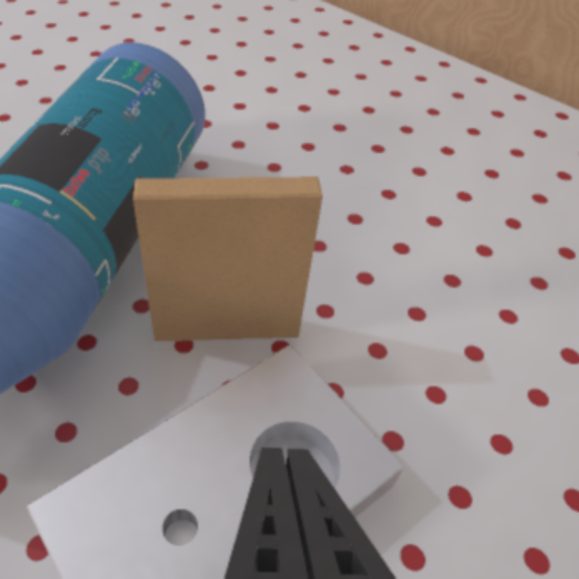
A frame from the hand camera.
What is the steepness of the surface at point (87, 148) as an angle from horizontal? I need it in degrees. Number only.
23
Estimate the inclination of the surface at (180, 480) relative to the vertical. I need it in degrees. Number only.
90
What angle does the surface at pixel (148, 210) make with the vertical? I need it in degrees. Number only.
0
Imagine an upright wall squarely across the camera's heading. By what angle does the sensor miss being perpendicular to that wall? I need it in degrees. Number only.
41
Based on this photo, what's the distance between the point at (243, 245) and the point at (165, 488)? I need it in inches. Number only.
3
